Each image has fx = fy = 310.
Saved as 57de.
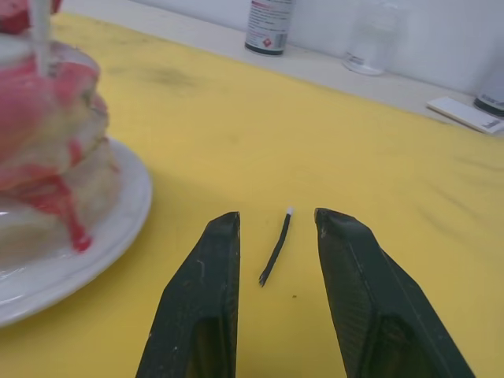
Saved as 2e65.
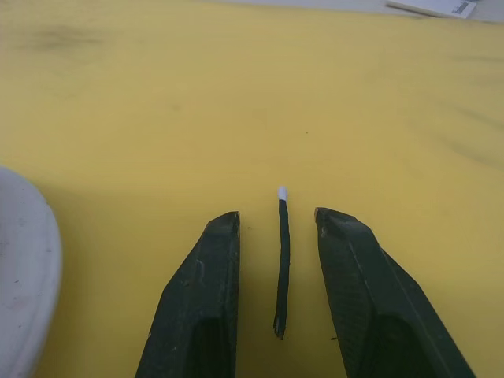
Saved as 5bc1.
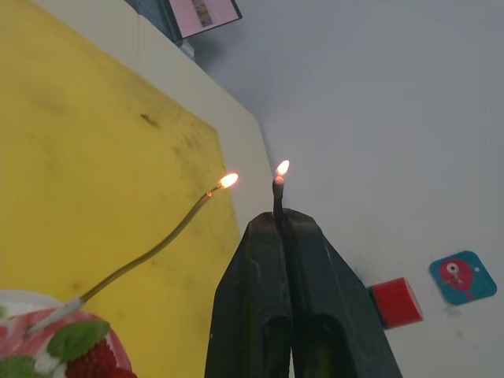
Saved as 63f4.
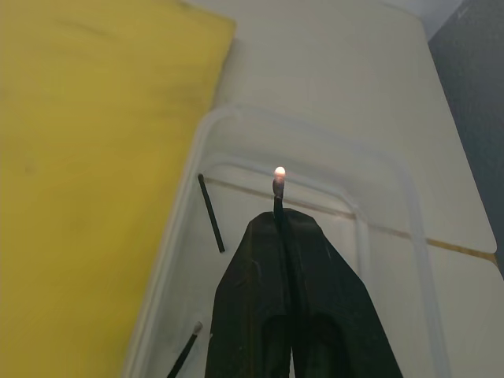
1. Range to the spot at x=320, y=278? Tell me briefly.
6.6cm.
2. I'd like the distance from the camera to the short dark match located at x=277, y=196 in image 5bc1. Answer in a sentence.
It's 9.9cm away.
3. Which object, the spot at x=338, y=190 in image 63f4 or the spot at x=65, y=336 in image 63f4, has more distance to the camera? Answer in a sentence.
The spot at x=338, y=190 in image 63f4 sits farther back.
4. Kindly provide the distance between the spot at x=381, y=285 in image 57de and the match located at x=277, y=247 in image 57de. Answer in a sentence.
I'd say 8.0cm.
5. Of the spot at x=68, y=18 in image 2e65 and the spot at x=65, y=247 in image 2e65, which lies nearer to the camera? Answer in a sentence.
The spot at x=65, y=247 in image 2e65 sits closer.
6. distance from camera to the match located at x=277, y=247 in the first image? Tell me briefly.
Estimated at 14.0cm.
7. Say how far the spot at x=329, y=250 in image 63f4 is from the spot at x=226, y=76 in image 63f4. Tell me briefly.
Around 22.4cm, point to point.
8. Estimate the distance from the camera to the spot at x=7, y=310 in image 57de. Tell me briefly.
9.2cm.
